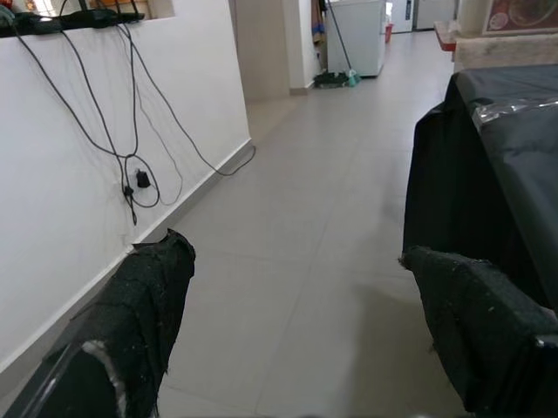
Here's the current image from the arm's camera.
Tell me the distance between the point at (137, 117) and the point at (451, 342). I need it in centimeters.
135.5 centimeters

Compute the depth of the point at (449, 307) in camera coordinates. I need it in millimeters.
82 millimeters

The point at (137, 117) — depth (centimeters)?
126.7 centimeters

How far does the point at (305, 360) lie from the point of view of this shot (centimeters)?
90.9 centimeters

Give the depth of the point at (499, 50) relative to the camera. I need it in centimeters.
84.7 centimeters

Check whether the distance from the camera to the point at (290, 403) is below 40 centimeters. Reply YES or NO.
NO

